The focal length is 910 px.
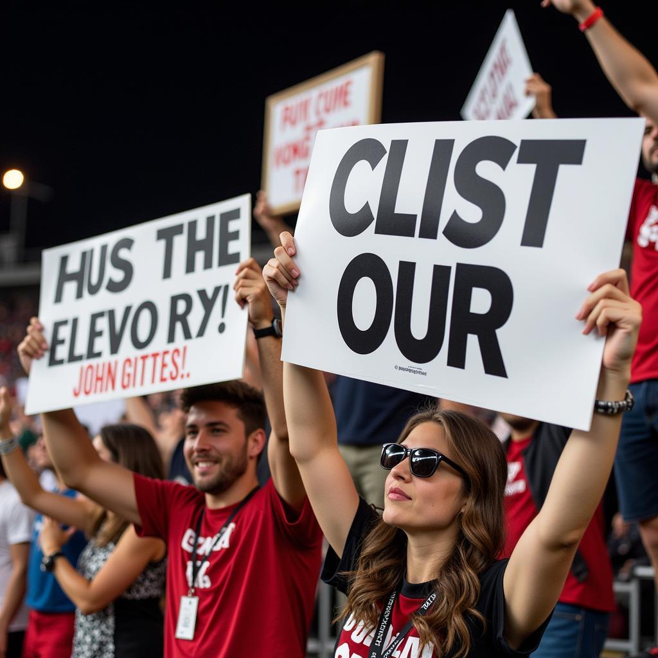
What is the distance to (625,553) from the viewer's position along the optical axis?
602cm

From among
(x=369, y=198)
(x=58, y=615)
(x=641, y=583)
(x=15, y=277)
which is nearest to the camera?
(x=369, y=198)

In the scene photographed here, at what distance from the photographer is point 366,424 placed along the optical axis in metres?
3.89

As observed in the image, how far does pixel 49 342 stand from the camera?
11.1ft

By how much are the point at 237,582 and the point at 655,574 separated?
62.0 inches

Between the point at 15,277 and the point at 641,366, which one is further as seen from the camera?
the point at 15,277

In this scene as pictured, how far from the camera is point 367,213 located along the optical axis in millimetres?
2166

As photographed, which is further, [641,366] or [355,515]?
[641,366]

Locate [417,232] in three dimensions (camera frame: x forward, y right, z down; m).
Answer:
(2.04, 0.20, -0.22)

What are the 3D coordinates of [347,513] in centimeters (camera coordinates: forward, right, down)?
(230, 5, 47)

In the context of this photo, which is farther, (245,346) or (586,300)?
(245,346)

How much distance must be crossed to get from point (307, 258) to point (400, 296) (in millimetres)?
325

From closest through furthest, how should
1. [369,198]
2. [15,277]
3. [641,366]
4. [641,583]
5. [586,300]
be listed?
[586,300]
[369,198]
[641,366]
[641,583]
[15,277]

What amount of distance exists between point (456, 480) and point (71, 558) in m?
2.60

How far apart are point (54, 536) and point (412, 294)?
243 centimetres

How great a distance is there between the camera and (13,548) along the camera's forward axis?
4.60 m

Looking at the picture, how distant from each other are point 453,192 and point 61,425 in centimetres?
188

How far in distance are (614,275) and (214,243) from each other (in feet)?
5.27

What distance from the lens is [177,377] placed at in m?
2.84

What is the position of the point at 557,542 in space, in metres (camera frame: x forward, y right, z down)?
(1.75, 0.44, 0.41)

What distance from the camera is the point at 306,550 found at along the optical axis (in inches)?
111

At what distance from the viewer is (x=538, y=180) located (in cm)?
184

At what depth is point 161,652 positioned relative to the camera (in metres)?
3.43
